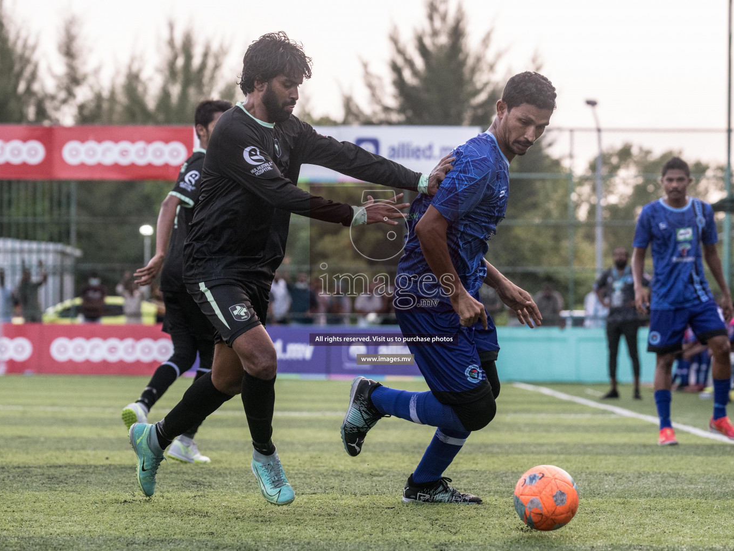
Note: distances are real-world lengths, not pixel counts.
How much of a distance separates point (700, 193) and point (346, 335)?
25.8 metres

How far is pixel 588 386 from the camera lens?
53.2 ft

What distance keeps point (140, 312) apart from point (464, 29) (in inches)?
1036

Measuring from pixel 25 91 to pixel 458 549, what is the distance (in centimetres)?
4234

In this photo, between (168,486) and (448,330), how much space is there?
185 centimetres

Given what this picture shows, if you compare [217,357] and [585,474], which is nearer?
[217,357]

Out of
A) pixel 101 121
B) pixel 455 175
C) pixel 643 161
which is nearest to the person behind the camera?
pixel 455 175

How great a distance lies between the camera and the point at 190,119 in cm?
4189

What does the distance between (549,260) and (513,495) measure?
17497 millimetres

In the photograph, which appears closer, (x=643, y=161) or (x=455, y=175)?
(x=455, y=175)

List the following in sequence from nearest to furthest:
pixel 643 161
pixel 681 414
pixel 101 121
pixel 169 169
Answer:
1. pixel 681 414
2. pixel 169 169
3. pixel 643 161
4. pixel 101 121

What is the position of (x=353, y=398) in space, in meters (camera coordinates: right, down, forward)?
(-0.07, 0.62, 4.44)

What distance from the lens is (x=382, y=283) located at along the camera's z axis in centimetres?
1558

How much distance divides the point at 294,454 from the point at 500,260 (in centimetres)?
1690

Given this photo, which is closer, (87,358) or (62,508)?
(62,508)

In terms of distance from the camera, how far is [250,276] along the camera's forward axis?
13.3ft

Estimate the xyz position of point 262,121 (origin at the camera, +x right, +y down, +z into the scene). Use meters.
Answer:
(-0.47, -0.70, 4.01)

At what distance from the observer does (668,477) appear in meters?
5.14

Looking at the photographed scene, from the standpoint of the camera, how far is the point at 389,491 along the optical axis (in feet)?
15.3

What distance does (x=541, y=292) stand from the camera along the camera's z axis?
18962 mm

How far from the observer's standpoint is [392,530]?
3.67m

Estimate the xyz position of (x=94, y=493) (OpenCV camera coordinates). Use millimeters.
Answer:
(-1388, 1111, 4524)

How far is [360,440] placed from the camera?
4.44 metres
